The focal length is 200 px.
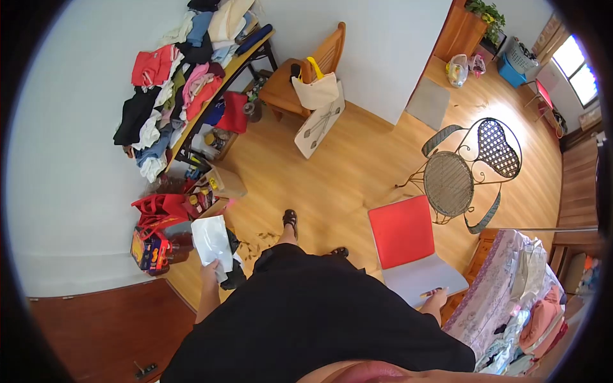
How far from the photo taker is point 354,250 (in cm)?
144.7

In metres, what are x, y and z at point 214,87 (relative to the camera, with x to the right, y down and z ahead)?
(-0.565, -0.632, 0.990)

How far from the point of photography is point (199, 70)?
849 millimetres

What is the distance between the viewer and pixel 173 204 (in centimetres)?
125.5

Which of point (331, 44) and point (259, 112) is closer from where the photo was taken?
point (331, 44)

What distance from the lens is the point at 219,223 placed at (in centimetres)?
67.8

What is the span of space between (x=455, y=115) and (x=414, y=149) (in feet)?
2.410

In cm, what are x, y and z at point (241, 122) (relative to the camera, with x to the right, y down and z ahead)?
(-60.3, -64.3, 169.6)

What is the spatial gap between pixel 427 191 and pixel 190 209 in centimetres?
171.4

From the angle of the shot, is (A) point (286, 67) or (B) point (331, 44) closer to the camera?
(B) point (331, 44)

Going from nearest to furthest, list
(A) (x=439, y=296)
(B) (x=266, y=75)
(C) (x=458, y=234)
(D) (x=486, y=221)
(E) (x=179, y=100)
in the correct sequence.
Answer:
(A) (x=439, y=296) → (D) (x=486, y=221) → (E) (x=179, y=100) → (C) (x=458, y=234) → (B) (x=266, y=75)

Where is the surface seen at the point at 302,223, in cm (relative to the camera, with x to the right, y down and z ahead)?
(-3.5, 25.3, 153.3)

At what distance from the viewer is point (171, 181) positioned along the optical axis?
139.3 centimetres

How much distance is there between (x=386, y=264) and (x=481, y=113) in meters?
1.981

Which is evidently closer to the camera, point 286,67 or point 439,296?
point 439,296

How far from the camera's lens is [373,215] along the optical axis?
1.037 m

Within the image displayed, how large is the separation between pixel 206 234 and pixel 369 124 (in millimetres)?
1407

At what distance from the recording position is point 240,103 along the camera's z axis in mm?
1645

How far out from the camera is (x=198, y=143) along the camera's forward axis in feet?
5.086

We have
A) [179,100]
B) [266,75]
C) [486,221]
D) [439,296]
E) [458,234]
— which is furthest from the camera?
[266,75]

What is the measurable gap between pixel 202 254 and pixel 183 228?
1.098 metres

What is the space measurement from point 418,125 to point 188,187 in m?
2.081

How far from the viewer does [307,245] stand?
4.816 ft
